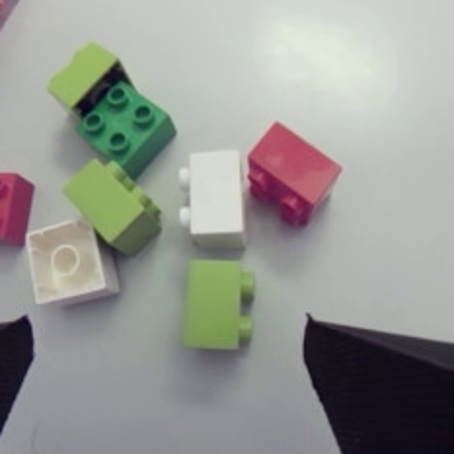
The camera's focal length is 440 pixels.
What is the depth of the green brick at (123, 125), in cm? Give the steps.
Physical size ≈ 3.7 cm
Edges: (97, 102), (157, 155)
Size in pixels = √((157 - 97)² + (155 - 102)²) = 80 px
Distance from the camera = focal length × physical size / size in pixels = 440 × 3.7 / 80 = 20.4 cm
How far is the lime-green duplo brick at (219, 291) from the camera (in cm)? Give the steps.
Physical size ≈ 3.0 cm
Edges: (217, 346), (221, 261)
Size in pixels = √((221 - 217)² + (346 - 261)²) = 85 px
Distance from the camera = focal length × physical size / size in pixels = 440 × 3.0 / 85 = 15.5 cm
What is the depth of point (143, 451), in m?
0.172
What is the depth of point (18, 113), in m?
0.229
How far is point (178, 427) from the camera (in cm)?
17.2
